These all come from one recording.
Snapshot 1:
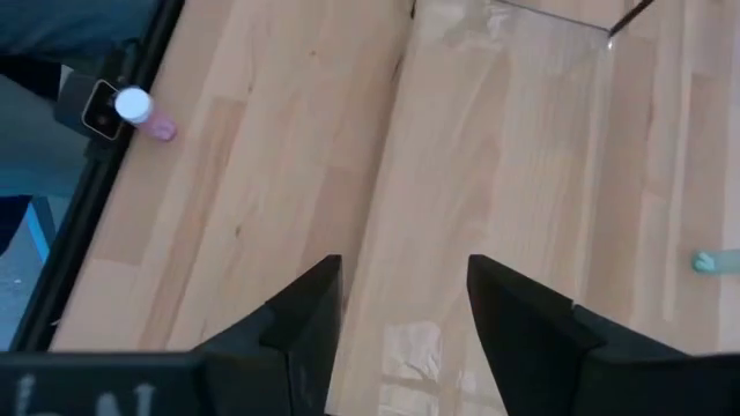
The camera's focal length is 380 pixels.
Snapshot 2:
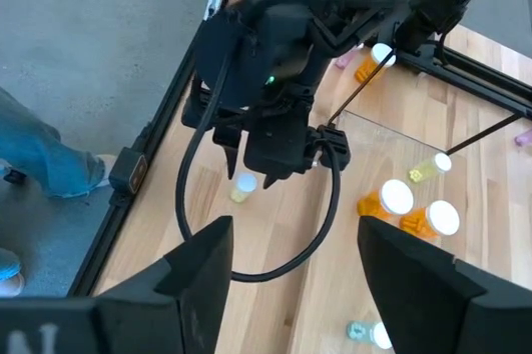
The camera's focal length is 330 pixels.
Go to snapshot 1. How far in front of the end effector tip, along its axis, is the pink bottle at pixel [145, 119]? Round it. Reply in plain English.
22 centimeters.
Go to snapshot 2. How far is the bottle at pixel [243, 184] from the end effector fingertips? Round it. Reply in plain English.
The gap is 31 centimeters.
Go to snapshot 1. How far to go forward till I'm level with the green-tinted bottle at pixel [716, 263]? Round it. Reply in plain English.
I'd say 23 centimeters.
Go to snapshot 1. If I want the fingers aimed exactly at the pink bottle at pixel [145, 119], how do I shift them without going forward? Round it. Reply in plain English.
20 centimeters left and 1 centimeter up should do it.
